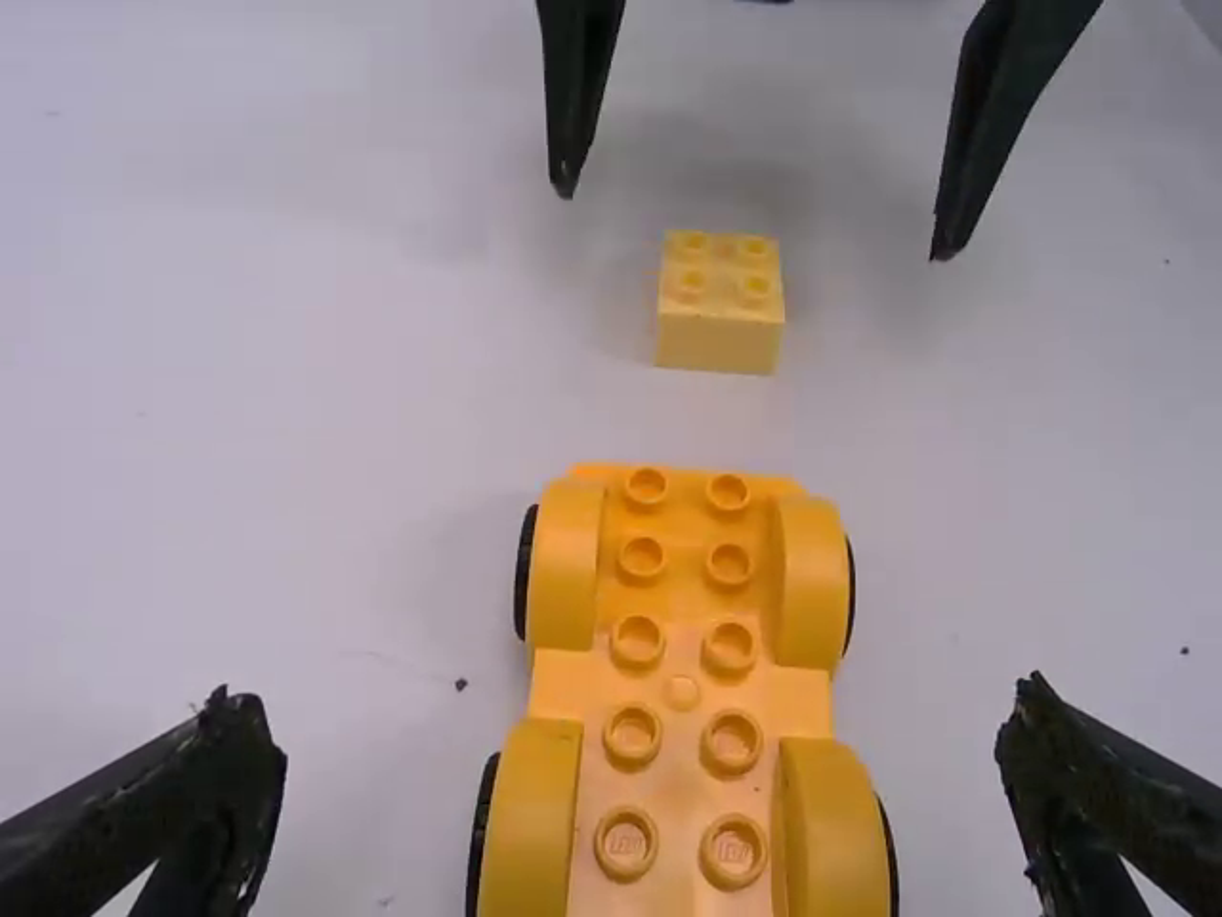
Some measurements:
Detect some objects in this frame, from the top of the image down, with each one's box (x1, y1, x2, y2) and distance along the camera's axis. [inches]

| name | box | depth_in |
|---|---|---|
| yellow toy brick | [655, 231, 785, 374] | 7.6 |
| yellow toy brick | [466, 464, 897, 917] | 4.7 |

